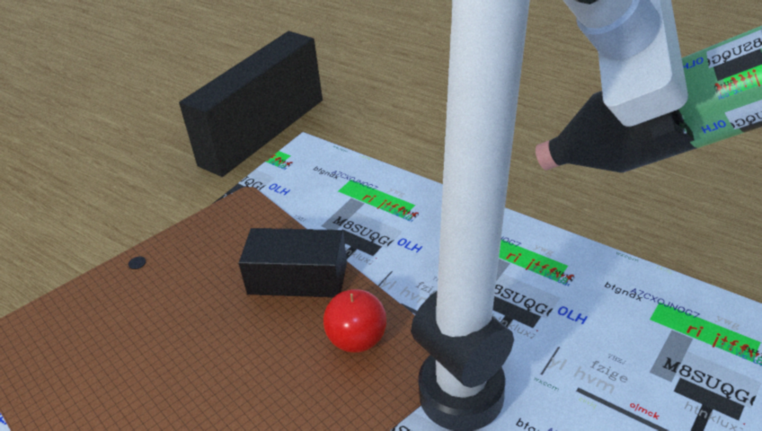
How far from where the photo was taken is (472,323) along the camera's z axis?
648mm

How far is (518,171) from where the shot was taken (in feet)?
7.714

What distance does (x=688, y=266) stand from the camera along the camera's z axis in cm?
199.9

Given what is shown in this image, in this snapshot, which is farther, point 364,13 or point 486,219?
point 364,13

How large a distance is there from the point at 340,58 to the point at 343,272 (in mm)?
2192

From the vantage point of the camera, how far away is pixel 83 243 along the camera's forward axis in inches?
87.92

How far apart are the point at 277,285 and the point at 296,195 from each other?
19.0cm

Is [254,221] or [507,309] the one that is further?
[254,221]

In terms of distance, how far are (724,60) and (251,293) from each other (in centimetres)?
55.7

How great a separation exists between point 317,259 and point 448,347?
0.766 ft

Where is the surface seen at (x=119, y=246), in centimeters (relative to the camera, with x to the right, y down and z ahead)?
(-77.4, 9.2, 221.3)

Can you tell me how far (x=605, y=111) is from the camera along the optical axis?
737mm

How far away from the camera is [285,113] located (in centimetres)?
258.1

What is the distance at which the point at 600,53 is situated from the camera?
2.152 feet

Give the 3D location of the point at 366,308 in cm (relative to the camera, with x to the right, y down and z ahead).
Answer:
(-1.5, 9.7, 77.6)

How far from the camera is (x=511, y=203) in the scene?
2.240 m
